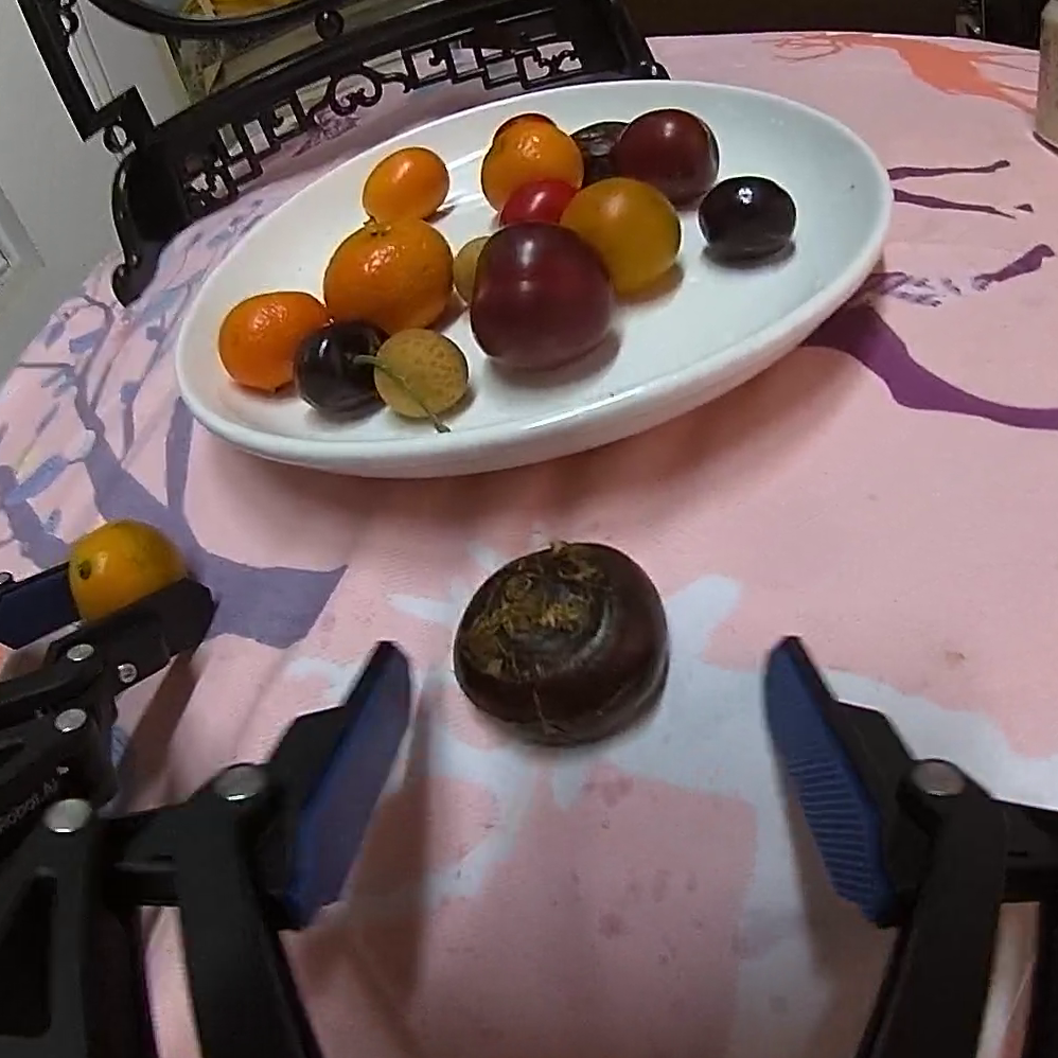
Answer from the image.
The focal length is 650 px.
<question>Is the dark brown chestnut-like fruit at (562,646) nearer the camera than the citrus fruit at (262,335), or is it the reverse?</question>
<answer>the dark brown chestnut-like fruit</answer>
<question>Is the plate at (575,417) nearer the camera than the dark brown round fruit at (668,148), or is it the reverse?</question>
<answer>the plate</answer>
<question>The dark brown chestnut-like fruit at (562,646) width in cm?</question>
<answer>4.0 centimetres</answer>
